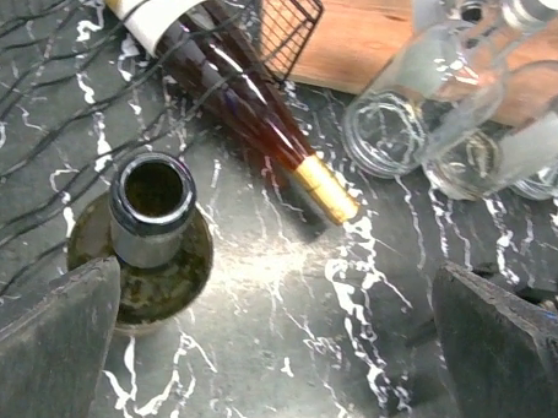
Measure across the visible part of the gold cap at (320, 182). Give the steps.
Physical span ≈ 6.3 cm
Edge pixels: (303, 162), (350, 219)
Span in pixels = sqrt((350 - 303)^2 + (219 - 162)^2) = 74 px
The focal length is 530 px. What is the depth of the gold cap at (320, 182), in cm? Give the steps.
Distance from the camera = focal length * physical span / span in pixels = 530 * 6.3 / 74 = 45.1 cm
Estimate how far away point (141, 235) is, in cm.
17.6
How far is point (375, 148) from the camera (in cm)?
50.0
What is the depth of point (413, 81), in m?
0.42
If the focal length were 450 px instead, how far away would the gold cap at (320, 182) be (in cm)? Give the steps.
Distance from the camera = focal length * physical span / span in pixels = 450 * 6.3 / 74 = 38.3 cm
